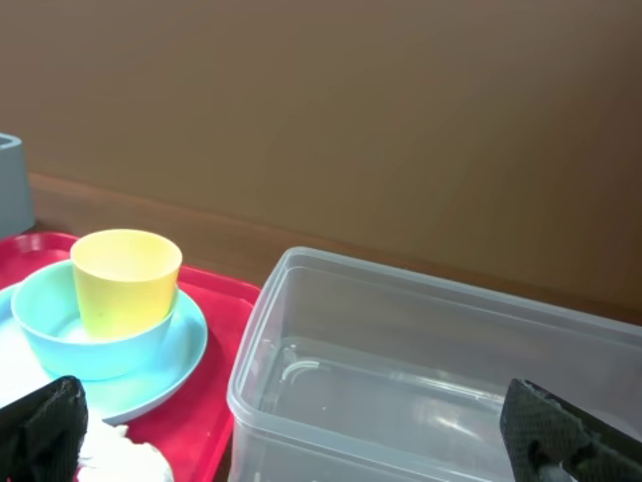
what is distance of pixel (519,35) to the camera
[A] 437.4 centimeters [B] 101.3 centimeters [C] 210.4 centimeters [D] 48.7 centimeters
D
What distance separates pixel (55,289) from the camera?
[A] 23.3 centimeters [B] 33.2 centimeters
B
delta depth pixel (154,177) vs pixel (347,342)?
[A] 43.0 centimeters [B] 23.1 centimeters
B
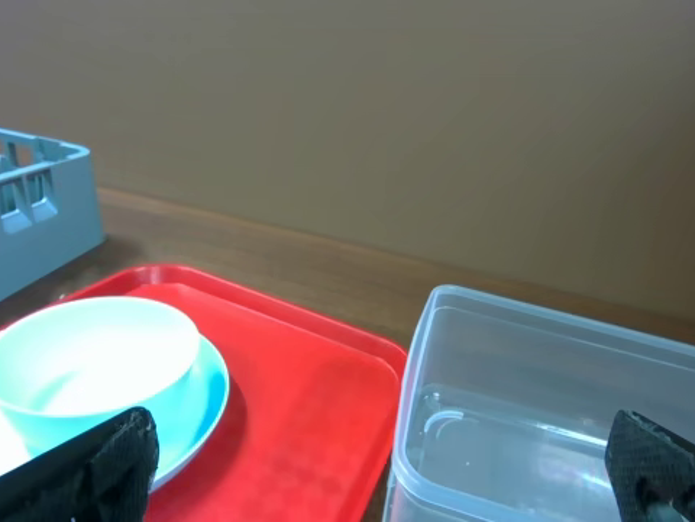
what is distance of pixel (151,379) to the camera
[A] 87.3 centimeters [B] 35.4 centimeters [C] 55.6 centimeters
B
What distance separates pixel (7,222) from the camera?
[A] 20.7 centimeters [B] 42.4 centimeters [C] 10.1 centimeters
B
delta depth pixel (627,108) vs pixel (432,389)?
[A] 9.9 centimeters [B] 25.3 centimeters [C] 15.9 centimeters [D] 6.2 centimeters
A
